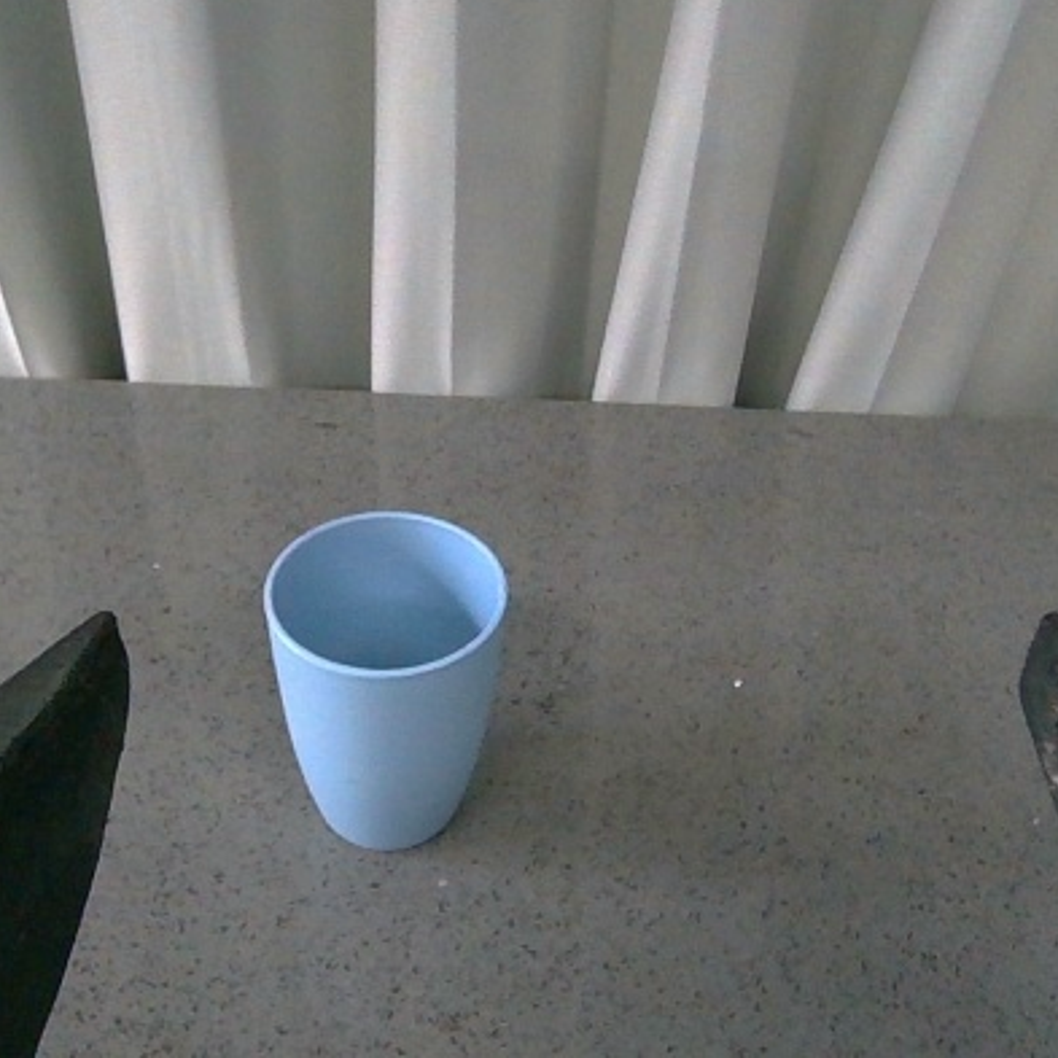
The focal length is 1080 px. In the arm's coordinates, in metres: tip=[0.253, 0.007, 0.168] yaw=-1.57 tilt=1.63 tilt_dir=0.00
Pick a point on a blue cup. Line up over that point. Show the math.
Blue cup: at (389, 679)
Going straight down, the gripper lands: below the image
Error right in the image ≈ -0.026 m
Error up in the image ≈ 0.163 m
Image right, in the arm's axes = (cos(yaw), sin(yaw)) = (cos(-1.57), sin(-1.57)) = (0.001, -1.000)
Image up, in the arm's axes = (-sin(yaw), cos(yaw)) = (1.000, 0.001)
Move = error right × image right + error up × image up = -0.026 × (0.001, -1.000) + 0.163 × (1.000, 0.001) = (0.163, 0.026) m
Goal = tip + move = (0.253, 0.007) + (0.163, 0.026) = (0.416, 0.033) m
Length of the move = √(0.163² + 0.026²) = 0.165 m
Already lined up (within 0.02 m)? 0.165 ≥ 0.02, so no
